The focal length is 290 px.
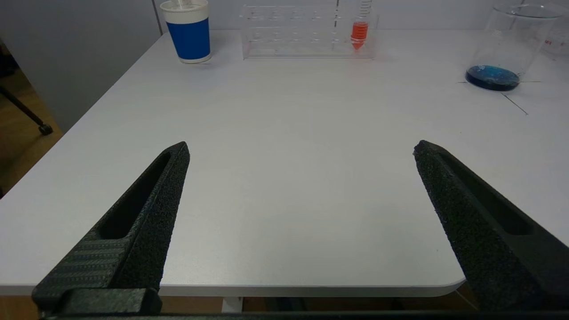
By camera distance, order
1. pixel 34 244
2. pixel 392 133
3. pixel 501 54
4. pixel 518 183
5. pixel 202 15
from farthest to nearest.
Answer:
pixel 202 15 > pixel 501 54 > pixel 392 133 > pixel 518 183 > pixel 34 244

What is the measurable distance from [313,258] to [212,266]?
78 mm

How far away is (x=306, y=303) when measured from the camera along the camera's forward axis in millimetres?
216

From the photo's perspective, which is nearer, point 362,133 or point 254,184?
point 254,184

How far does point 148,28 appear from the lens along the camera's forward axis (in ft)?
2.258

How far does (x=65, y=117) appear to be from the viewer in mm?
916

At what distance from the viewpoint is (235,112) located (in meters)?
0.386

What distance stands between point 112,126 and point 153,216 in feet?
1.102

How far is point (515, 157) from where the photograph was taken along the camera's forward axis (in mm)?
313

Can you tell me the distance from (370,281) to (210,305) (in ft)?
0.404

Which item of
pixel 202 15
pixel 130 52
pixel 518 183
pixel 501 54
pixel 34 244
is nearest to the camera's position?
pixel 34 244

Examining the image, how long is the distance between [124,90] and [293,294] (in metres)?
0.396

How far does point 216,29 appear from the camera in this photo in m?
0.665

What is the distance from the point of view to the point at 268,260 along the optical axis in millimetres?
223

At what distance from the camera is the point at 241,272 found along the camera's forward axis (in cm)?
21.6

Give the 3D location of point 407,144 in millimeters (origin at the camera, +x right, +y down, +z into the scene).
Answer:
(147, -16, 332)

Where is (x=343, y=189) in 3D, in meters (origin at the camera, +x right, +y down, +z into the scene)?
(0.060, 0.031, 0.279)

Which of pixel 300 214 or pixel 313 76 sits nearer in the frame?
pixel 300 214

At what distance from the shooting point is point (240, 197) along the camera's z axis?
27.3cm

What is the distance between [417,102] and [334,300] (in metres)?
0.307

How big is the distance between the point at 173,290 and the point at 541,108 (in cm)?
50.1

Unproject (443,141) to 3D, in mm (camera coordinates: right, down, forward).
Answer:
(190, -19, 334)

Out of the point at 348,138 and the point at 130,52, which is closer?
the point at 348,138
